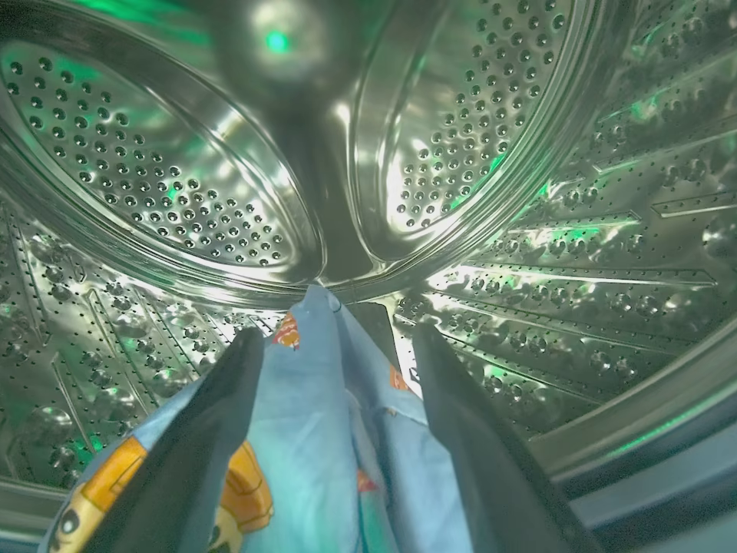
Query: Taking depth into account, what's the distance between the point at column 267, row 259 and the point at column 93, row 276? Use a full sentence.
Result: A straight line from the point at column 267, row 259 to the point at column 93, row 276 would be 14.7 cm long.
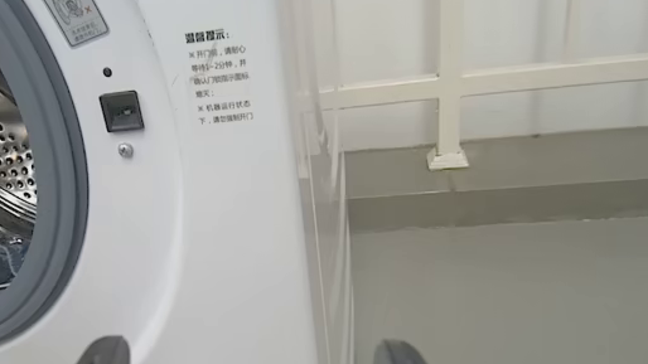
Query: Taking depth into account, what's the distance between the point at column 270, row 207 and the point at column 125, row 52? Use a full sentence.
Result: A straight line from the point at column 270, row 207 to the point at column 125, row 52 would be 11.3 cm long.
